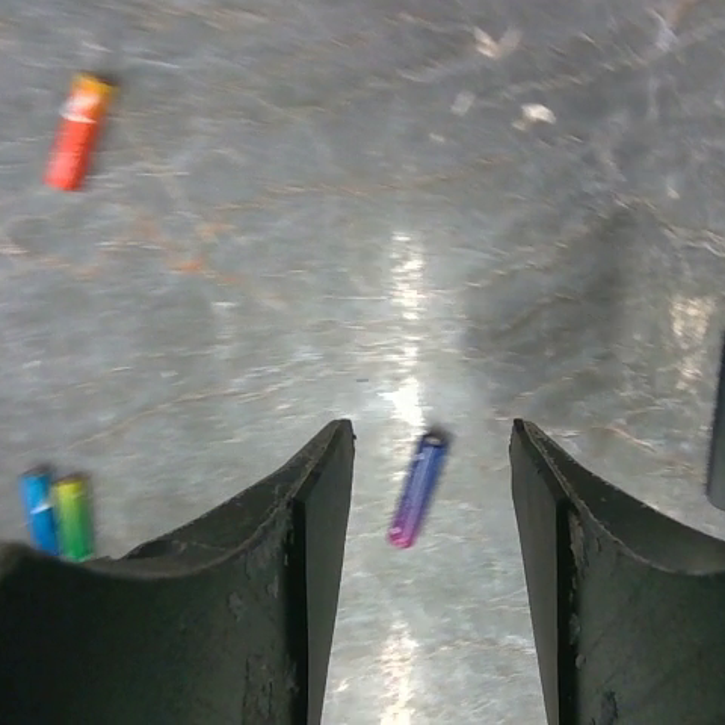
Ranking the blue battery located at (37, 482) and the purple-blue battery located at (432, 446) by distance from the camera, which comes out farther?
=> the blue battery
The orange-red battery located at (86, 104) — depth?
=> ~8.0in
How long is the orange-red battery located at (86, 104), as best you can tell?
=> ~1.7in
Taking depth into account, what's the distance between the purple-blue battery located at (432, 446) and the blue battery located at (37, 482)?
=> ~7.1in
